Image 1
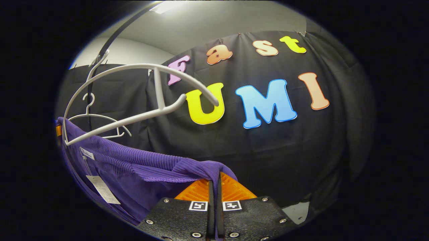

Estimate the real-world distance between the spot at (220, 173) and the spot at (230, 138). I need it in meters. ~0.481 metres
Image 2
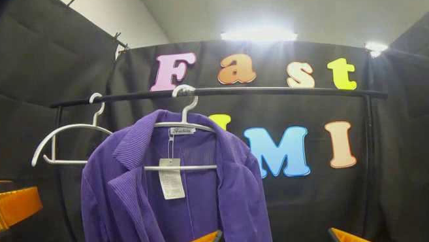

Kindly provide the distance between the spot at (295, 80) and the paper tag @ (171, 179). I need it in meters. ~0.966 metres
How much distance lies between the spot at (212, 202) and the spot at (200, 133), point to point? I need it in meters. ~0.170 metres
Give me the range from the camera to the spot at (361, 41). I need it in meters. ~2.385 metres
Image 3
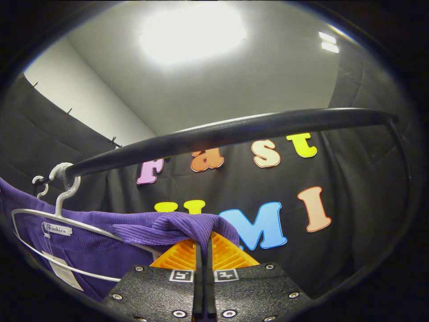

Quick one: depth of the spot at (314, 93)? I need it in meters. ~1.757 metres
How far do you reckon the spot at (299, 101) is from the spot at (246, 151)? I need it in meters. ~2.058 metres
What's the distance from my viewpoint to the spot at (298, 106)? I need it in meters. ~2.107 metres
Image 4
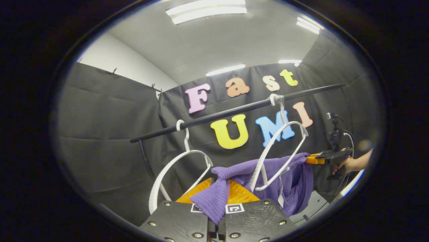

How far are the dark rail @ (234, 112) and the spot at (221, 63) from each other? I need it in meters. ~2.632 metres
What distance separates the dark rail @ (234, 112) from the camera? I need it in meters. ~0.269 metres
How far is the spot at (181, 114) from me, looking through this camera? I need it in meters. ~1.047 metres
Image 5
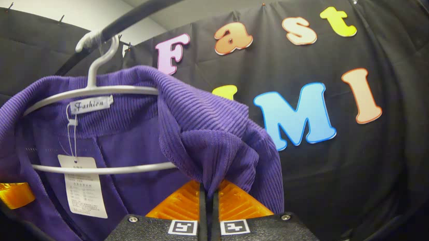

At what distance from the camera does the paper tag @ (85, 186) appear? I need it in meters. ~0.130 metres
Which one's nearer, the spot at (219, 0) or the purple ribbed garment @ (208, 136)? the purple ribbed garment @ (208, 136)
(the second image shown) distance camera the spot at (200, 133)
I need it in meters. ~0.446 metres
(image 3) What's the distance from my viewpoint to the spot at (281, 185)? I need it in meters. ~0.672 metres
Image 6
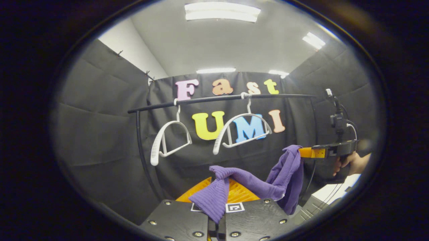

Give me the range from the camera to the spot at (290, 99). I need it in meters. ~0.954 metres
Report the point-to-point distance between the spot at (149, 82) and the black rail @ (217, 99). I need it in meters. ~1.238 metres
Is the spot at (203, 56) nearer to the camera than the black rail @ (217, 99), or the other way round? the black rail @ (217, 99)
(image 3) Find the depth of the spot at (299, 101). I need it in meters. ~1.985 metres
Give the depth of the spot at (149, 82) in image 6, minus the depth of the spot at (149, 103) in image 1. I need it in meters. 0.222 metres
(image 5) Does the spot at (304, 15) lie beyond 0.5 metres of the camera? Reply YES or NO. YES
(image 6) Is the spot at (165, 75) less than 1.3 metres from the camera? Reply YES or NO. NO
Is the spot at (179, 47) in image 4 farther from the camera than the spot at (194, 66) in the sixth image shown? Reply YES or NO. NO
